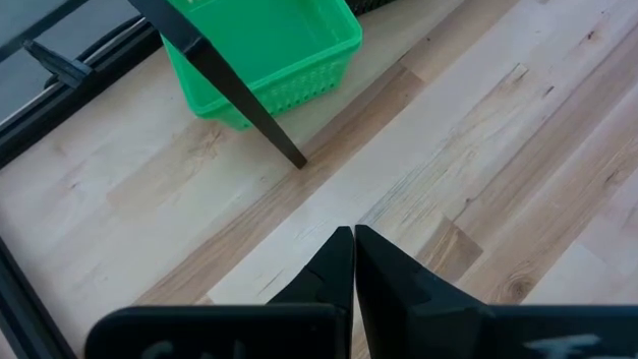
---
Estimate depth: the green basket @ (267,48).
32 centimeters
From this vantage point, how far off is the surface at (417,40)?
33 centimeters
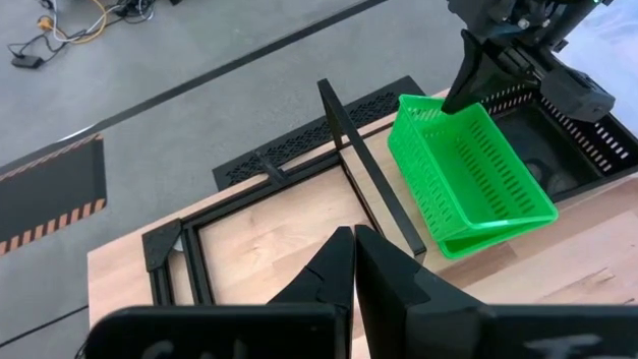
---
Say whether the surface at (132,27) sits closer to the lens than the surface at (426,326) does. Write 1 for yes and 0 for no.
0
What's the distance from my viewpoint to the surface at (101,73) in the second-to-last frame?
32 centimeters
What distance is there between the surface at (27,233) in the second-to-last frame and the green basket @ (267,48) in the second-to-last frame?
27 centimeters
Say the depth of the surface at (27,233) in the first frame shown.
29 centimeters
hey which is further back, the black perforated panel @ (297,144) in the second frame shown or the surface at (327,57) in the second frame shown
the surface at (327,57) in the second frame shown
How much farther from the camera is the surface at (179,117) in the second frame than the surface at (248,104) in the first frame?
165 centimeters
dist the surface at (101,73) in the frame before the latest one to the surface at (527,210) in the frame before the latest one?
41 centimeters
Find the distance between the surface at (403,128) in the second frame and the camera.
34 centimeters
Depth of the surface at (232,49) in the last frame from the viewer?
199 centimeters
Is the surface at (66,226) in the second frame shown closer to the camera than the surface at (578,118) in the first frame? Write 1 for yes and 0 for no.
0
